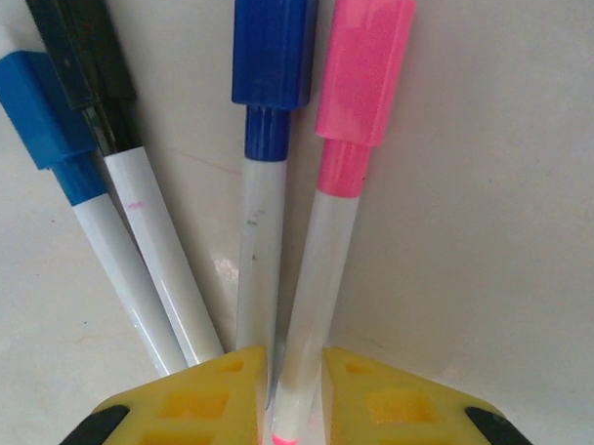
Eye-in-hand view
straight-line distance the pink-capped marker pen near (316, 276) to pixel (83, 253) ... 0.070 metres
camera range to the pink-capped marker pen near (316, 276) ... 0.083 metres
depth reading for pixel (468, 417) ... 0.061 metres
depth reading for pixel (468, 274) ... 0.082 metres
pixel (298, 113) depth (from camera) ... 0.080 metres
